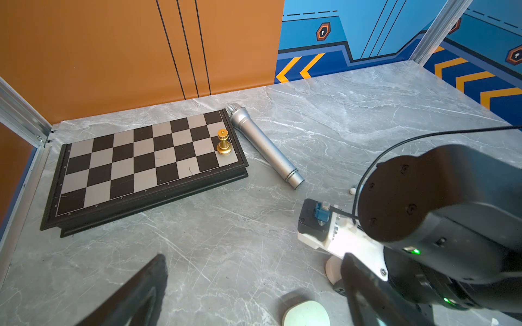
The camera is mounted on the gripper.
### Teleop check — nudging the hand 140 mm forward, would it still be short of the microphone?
yes

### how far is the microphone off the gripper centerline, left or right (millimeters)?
right by 26 mm

